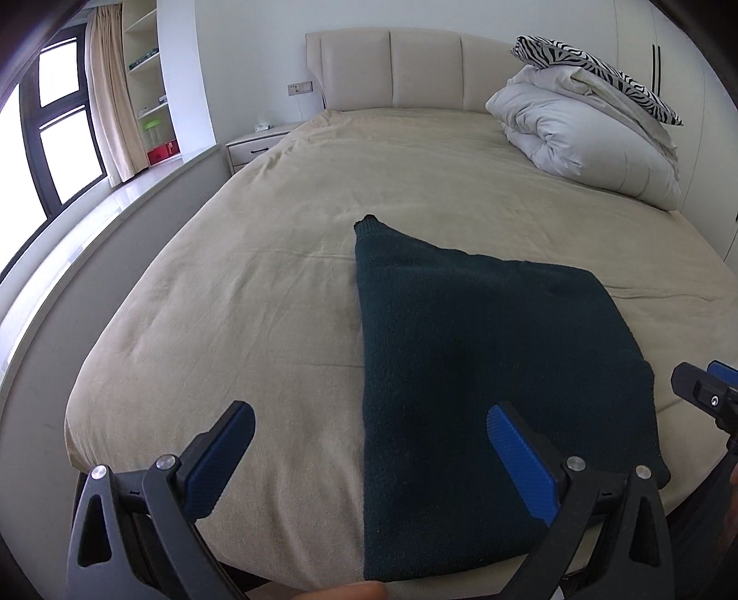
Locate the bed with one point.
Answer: (277,277)
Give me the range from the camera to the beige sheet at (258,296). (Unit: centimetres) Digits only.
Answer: 26.4
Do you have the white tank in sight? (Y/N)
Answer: N
